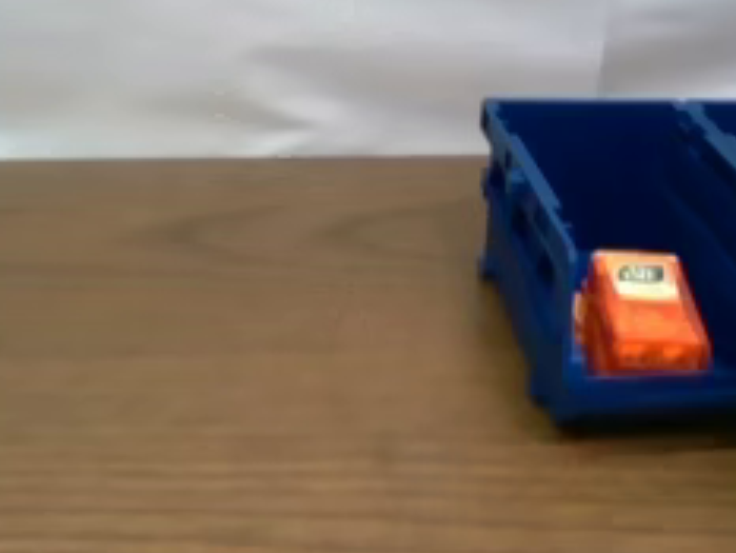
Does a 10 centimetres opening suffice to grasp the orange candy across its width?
yes

